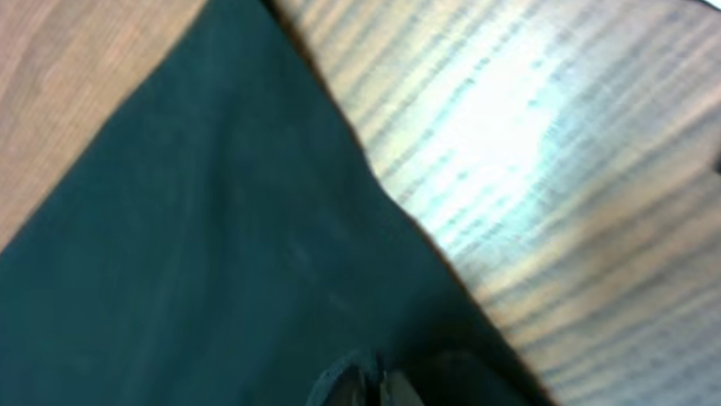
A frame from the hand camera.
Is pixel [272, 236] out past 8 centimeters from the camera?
Yes.
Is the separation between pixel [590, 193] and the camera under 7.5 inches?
Yes.
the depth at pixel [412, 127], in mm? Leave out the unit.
158
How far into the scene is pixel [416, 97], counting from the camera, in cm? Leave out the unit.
15.8
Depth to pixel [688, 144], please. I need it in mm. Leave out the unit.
126
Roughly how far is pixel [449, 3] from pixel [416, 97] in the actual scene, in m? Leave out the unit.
0.031
